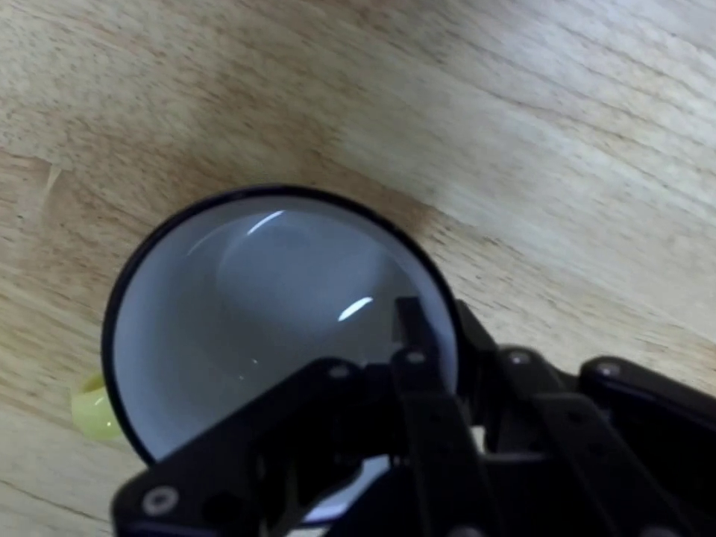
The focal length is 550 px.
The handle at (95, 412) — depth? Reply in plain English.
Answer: Judging by eye, the handle at (95, 412) is 23.5 centimeters from the camera.
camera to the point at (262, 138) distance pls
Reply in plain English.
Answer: The point at (262, 138) is at a depth of 22.3 centimeters.
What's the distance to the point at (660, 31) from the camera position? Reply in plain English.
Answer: The camera's distance to the point at (660, 31) comes out to 22.2 centimeters.
